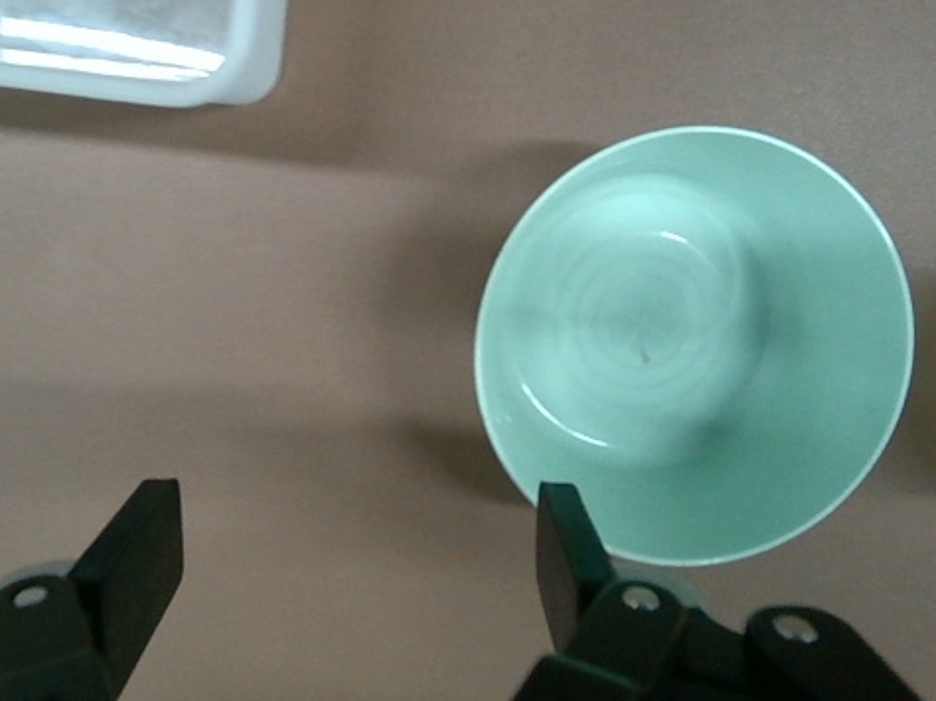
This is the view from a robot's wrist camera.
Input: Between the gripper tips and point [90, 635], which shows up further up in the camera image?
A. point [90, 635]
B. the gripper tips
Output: B.
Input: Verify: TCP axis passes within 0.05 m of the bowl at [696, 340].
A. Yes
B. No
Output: B.
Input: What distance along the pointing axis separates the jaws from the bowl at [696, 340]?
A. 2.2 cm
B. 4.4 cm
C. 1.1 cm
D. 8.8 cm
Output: D.
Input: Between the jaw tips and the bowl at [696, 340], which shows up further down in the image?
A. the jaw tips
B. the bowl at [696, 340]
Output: A.
